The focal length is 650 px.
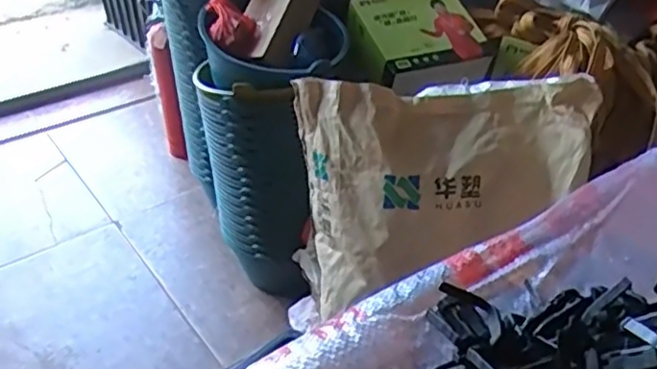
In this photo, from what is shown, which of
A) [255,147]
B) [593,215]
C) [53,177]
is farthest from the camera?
[53,177]

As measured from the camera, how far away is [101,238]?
167.3cm

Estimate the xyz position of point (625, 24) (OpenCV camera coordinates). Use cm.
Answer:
(68.7, -37.0, 149.5)

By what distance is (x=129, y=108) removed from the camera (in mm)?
2296

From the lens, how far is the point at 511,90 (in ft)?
3.282

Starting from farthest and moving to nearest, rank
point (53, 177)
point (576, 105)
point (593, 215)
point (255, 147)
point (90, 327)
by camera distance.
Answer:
point (53, 177), point (90, 327), point (255, 147), point (576, 105), point (593, 215)

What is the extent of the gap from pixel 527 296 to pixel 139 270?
128.6cm

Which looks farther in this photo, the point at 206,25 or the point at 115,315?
the point at 115,315

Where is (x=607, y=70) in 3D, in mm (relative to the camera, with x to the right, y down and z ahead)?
(553, -226, 1282)

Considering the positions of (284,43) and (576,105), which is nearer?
(576,105)

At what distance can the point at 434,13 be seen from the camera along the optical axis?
4.724 feet

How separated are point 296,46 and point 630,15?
801mm

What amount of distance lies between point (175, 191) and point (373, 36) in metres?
0.823

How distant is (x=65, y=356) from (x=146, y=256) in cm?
33.5

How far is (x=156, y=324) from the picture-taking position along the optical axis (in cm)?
145.3

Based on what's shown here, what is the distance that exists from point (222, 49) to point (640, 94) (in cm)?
83.3

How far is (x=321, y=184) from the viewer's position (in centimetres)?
101.4

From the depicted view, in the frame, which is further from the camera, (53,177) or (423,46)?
(53,177)

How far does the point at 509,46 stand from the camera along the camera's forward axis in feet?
4.535

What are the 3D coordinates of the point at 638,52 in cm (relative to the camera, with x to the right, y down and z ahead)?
(61.4, -26.2, 128.3)

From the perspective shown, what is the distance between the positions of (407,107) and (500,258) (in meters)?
0.539

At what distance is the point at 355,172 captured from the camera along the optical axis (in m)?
0.966

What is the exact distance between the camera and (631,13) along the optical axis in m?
1.484
